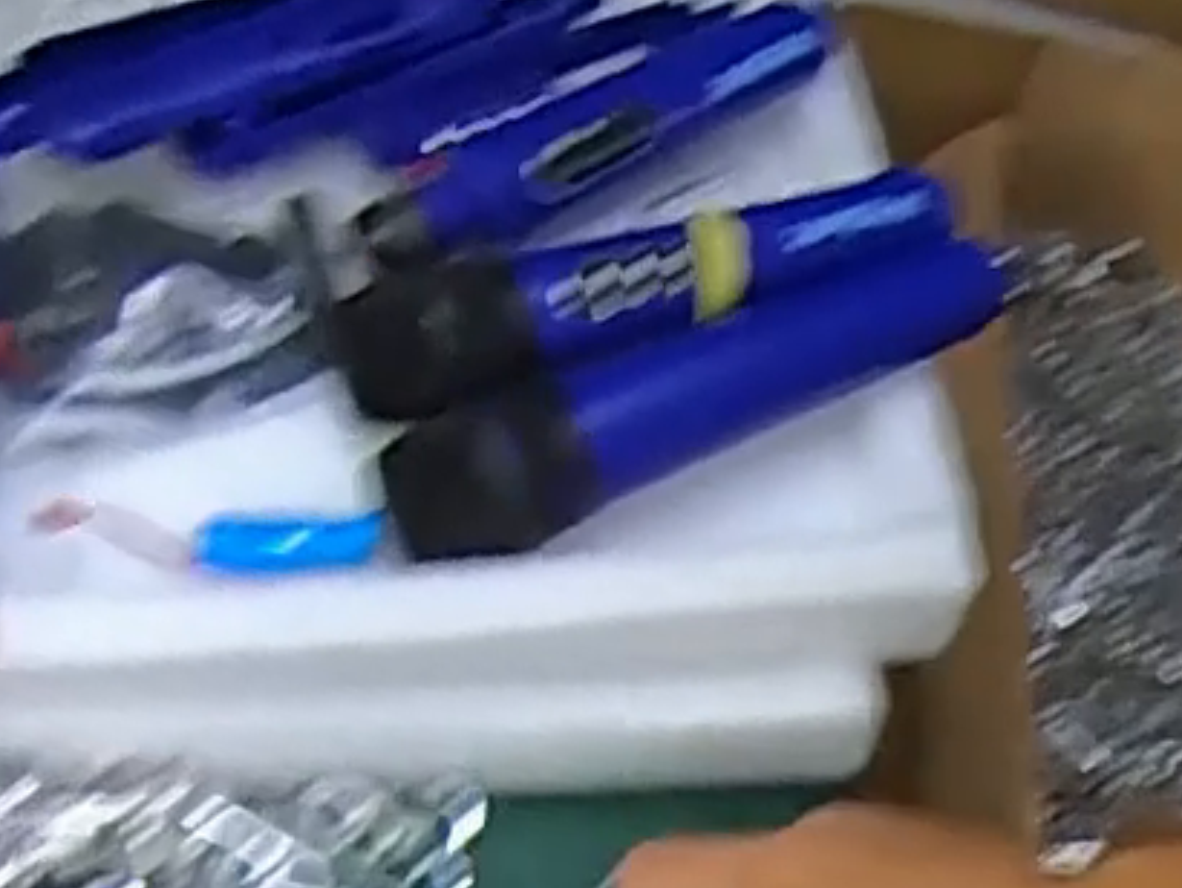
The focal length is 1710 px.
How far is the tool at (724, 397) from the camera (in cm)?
51.4
